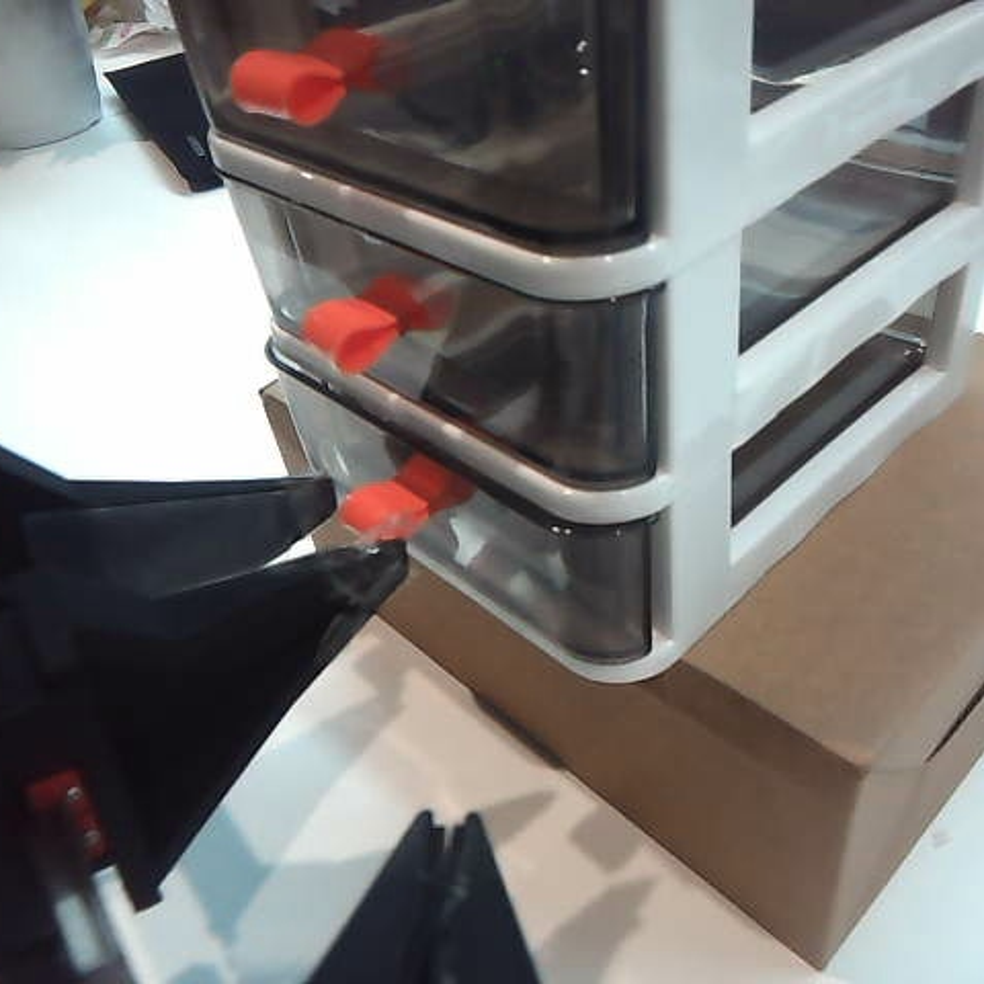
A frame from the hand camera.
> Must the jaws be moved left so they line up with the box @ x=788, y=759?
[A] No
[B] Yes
[A] No
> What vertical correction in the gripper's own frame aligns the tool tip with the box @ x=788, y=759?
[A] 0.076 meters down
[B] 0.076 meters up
[A] 0.076 meters down
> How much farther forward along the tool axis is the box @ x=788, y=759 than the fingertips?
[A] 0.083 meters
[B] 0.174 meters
[A] 0.083 meters
